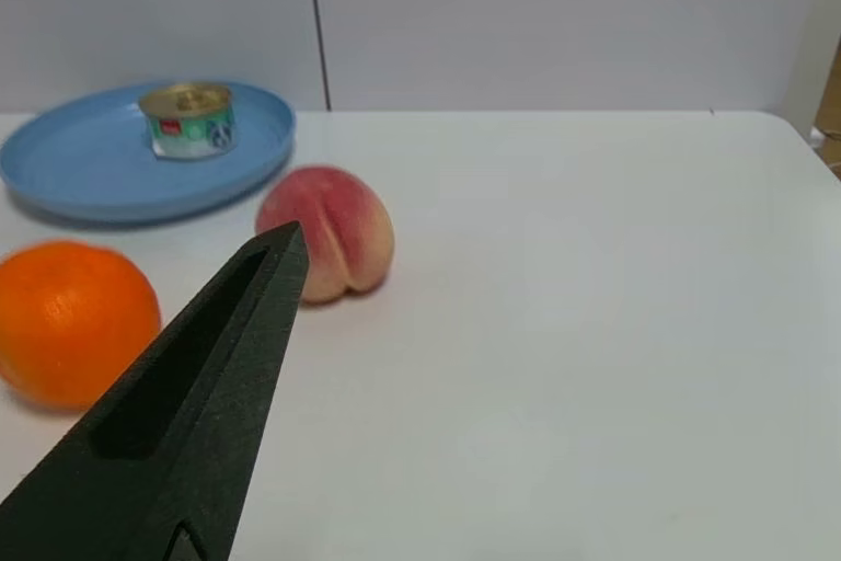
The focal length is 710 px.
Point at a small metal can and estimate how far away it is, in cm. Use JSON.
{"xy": [188, 114], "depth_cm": 49.9}
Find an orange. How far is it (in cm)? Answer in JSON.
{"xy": [67, 320], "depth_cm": 30.1}
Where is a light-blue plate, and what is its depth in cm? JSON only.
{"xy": [82, 169], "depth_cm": 50.7}
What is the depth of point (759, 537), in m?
0.298
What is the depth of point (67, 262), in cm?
31.5
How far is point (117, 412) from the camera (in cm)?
8.0
